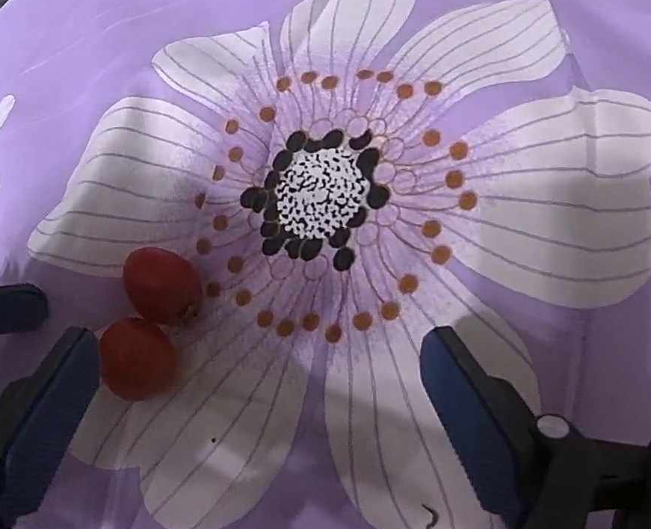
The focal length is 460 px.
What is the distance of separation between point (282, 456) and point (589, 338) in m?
0.102

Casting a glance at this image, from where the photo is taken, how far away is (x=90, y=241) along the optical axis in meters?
0.160

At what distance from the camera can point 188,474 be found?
5.59 inches

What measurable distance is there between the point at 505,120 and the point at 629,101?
4.9 centimetres

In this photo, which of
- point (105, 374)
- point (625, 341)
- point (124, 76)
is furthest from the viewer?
point (124, 76)

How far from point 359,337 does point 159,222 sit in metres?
0.091

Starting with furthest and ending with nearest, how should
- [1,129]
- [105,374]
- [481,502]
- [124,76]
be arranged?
[1,129]
[124,76]
[105,374]
[481,502]

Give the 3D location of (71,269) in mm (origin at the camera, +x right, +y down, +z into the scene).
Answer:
(-96, 4, 156)

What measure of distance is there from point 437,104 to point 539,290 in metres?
0.069

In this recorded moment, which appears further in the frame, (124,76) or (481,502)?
(124,76)

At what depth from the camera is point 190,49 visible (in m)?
0.190

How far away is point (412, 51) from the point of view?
6.29 inches

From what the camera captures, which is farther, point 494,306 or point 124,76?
point 124,76

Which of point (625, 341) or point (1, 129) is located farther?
point (1, 129)

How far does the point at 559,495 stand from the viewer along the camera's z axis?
0.203ft

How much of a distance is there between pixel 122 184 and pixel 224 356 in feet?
0.264

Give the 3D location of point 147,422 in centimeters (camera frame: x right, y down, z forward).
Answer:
(-6.3, 5.9, 15.2)

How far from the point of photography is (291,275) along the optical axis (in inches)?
6.20

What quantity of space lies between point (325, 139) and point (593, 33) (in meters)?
0.135

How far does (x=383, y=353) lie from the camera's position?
142mm

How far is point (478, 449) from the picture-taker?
8.8 cm

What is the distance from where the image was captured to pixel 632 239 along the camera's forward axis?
0.396 feet

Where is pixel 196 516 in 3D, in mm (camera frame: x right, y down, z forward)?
(-40, 87, 135)
